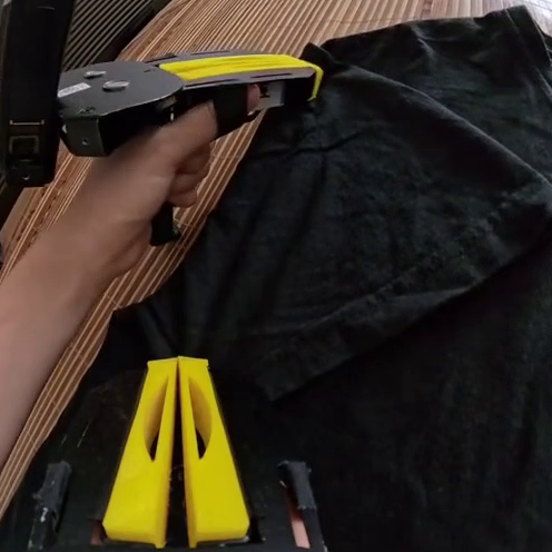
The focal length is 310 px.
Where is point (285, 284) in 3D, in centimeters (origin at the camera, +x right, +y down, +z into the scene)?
(0.8, 0.6, 25.6)

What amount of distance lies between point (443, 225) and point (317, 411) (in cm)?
15.9

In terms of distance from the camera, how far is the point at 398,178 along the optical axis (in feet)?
0.831

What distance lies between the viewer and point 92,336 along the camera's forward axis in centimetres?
35.7

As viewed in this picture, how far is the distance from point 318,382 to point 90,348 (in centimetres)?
30.4

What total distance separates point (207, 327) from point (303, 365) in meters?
0.095

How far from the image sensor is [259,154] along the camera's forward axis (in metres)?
0.332

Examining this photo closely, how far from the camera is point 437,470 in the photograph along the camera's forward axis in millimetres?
161

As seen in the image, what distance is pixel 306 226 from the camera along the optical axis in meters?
0.272

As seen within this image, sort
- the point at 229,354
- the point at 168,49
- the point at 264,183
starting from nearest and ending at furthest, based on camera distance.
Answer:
the point at 229,354, the point at 264,183, the point at 168,49

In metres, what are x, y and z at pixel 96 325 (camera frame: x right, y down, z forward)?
(-0.233, 0.061, 0.360)

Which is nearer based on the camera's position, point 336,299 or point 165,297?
point 336,299

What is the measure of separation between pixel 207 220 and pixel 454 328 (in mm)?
246

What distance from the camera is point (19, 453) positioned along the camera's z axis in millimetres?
320

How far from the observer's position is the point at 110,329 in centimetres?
30.9

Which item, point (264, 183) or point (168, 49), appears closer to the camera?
point (264, 183)

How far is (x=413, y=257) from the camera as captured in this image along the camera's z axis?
222 mm

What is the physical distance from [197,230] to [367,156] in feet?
0.617

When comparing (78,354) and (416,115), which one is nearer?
(416,115)

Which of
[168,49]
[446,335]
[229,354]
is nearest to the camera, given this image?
[446,335]

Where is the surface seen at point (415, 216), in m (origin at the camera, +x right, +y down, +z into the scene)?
(0.107, -0.046, 0.234)

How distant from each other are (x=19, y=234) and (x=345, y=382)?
0.927 meters

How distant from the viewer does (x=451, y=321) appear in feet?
0.642
